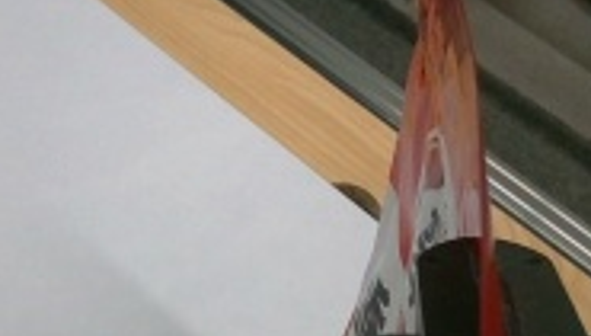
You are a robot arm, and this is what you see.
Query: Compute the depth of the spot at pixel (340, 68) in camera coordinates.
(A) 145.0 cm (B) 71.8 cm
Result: (A) 145.0 cm
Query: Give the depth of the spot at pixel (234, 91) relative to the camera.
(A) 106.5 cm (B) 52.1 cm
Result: (B) 52.1 cm
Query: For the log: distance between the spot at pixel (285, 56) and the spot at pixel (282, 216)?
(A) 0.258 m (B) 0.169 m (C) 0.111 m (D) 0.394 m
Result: (B) 0.169 m
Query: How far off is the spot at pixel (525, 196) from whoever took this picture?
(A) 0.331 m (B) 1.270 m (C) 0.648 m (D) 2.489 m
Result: (B) 1.270 m
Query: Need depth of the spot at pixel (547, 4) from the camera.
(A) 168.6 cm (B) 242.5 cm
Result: (A) 168.6 cm
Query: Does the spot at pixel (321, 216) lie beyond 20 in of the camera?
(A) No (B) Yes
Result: (A) No
